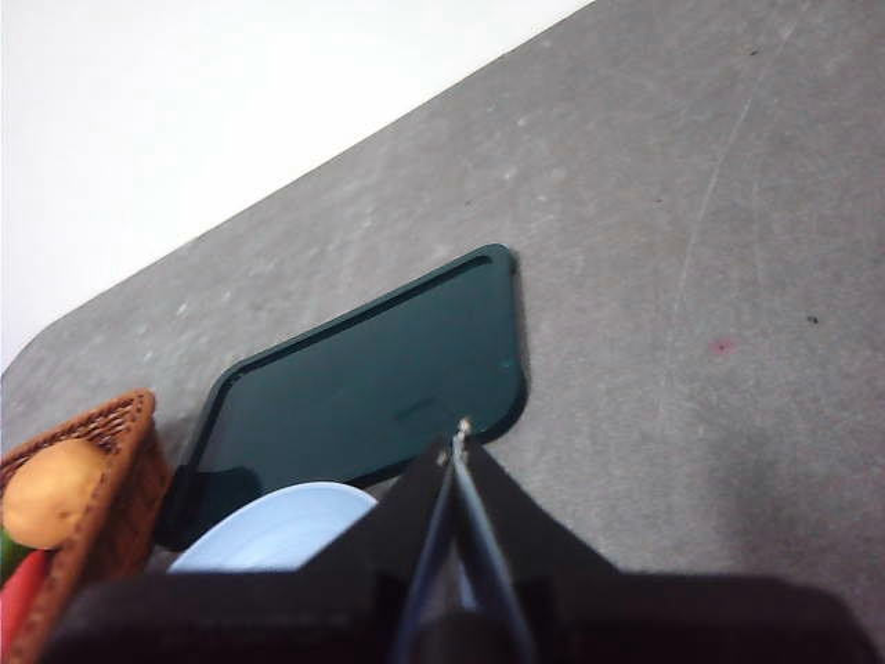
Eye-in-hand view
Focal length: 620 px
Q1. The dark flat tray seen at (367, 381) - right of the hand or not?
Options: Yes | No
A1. No

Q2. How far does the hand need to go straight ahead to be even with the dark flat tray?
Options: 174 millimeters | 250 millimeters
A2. 250 millimeters

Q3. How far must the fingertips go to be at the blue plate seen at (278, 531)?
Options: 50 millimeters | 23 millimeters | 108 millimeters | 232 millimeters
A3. 232 millimeters

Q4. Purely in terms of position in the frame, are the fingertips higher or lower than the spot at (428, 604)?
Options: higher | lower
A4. higher

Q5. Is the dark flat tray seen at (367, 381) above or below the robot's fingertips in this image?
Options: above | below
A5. above

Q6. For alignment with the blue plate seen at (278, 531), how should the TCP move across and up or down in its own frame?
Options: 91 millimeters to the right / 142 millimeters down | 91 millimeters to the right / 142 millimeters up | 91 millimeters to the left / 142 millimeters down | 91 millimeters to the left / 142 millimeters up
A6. 91 millimeters to the left / 142 millimeters down

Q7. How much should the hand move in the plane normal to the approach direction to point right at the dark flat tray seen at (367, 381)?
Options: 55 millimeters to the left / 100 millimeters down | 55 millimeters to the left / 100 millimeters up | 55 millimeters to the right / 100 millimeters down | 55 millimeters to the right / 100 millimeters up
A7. 55 millimeters to the left / 100 millimeters down

